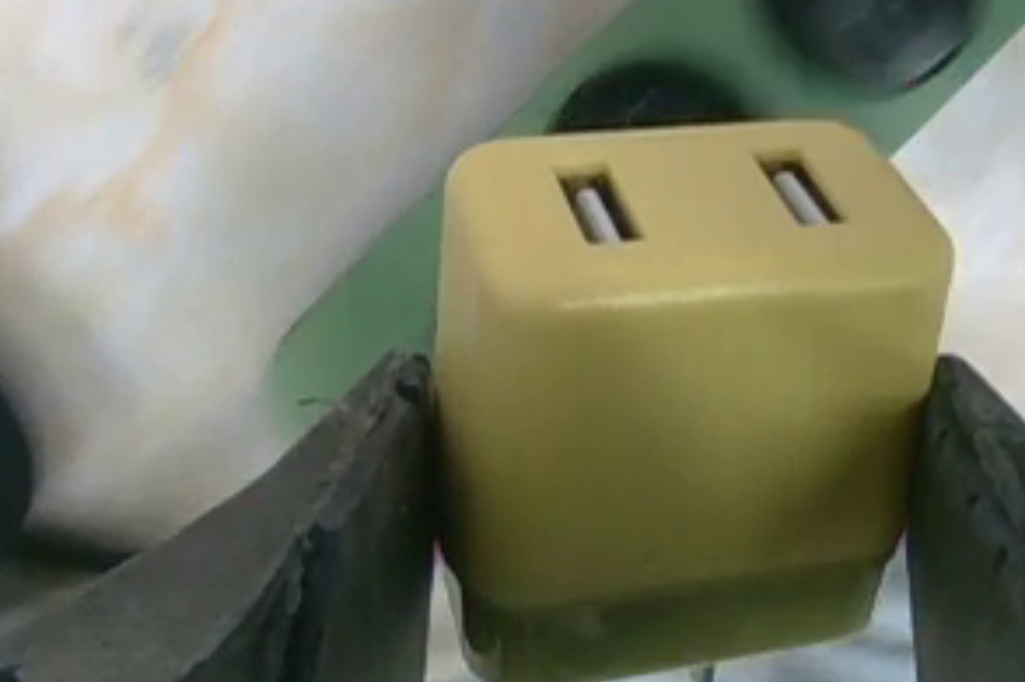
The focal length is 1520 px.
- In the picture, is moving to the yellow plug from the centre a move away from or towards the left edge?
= away from
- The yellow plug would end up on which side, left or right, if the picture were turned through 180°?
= left
